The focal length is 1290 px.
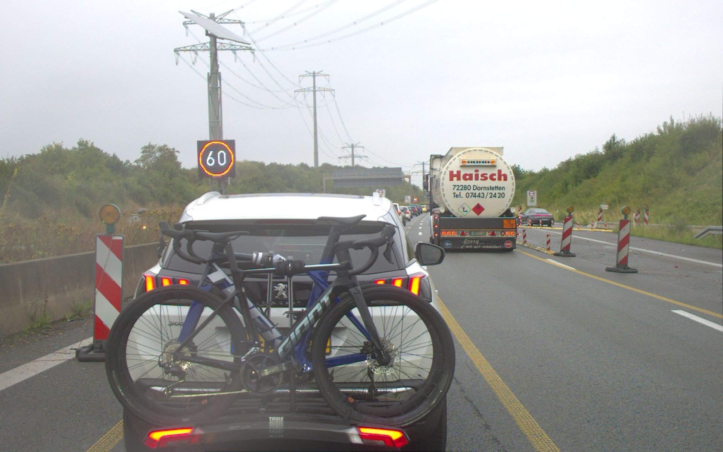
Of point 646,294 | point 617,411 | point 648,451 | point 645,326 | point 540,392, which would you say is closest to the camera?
point 648,451

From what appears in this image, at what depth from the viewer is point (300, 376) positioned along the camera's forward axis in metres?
5.97

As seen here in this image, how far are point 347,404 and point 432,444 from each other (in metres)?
0.59

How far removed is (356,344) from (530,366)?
18.8 ft

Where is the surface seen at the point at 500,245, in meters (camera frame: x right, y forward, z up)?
(4.43, 40.46, -0.74)

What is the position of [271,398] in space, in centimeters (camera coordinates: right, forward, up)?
(-41, 604, -82)

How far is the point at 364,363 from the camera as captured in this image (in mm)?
6585

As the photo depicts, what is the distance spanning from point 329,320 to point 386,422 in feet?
2.00

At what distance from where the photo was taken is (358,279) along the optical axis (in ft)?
19.9

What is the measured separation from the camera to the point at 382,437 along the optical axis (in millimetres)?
5995

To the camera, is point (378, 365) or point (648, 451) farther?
point (648, 451)

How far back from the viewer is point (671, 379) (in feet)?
37.2

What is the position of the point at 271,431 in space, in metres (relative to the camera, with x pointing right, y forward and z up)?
(-0.40, 5.93, -0.96)

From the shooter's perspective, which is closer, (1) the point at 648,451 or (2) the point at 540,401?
(1) the point at 648,451

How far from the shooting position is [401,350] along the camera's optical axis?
6.58 metres

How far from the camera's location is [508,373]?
1146 centimetres

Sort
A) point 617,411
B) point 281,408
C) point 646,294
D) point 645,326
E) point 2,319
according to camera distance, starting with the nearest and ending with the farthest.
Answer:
point 281,408
point 617,411
point 2,319
point 645,326
point 646,294

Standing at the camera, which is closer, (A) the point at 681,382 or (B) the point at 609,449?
(B) the point at 609,449

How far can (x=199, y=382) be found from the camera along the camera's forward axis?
21.9 feet

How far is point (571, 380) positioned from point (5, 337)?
19.7 ft

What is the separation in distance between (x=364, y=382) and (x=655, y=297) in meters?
15.2

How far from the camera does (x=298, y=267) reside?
703cm

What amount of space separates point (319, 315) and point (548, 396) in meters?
4.58
